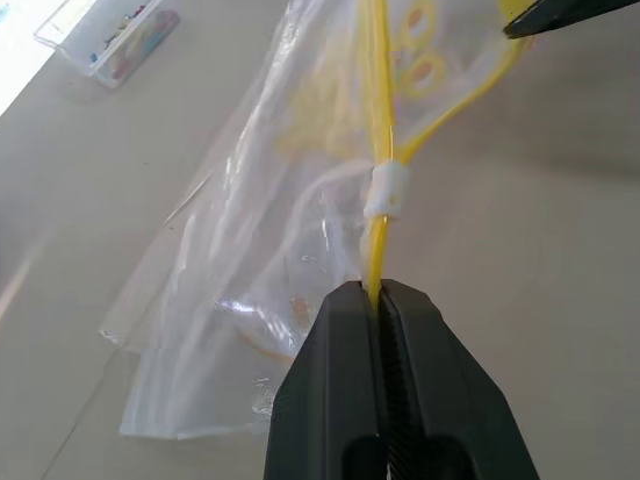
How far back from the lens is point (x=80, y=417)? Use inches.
8.2 inches

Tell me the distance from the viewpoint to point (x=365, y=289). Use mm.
89 millimetres

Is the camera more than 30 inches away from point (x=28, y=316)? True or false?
False

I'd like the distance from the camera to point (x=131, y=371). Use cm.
20.9 centimetres

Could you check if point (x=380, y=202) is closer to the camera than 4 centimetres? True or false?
False

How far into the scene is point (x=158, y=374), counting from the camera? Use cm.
19.9 centimetres

